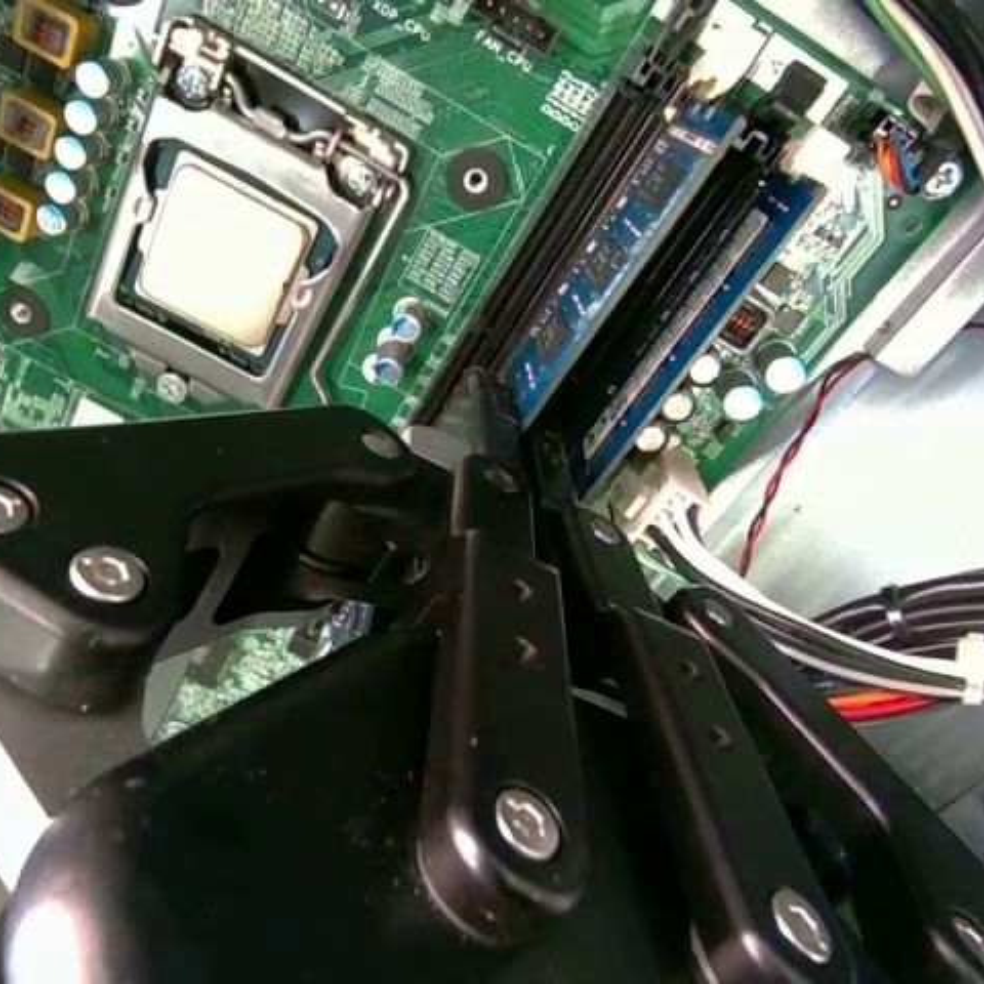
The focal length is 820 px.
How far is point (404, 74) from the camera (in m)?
0.149
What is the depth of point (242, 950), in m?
0.054
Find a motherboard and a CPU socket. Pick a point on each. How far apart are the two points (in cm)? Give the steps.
Motherboard: pixel (64, 214), depth ≈ 16.4 cm
CPU socket: pixel (263, 195), depth ≈ 15.9 cm
Offset across the image ≈ 4.2 cm
Depth offset = 16.4 - 15.9 = 0.5 cm
Straight-line distance = sqrt(offset across the image^2 + depth offset^2) = sqrt(4.2^2 + 0.5^2) = 4.2 cm
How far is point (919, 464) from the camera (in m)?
0.193
